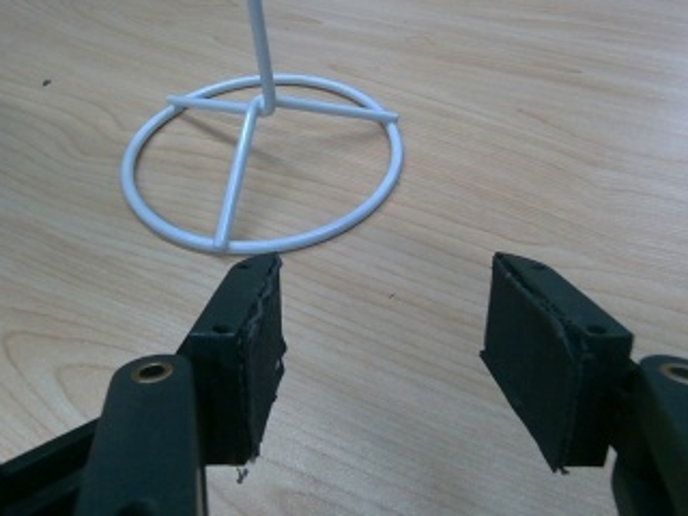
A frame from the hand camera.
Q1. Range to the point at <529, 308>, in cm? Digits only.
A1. 8.2

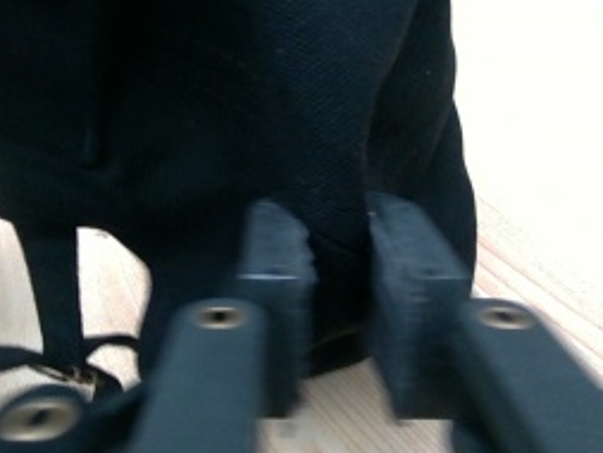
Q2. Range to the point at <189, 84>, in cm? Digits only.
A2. 9.9

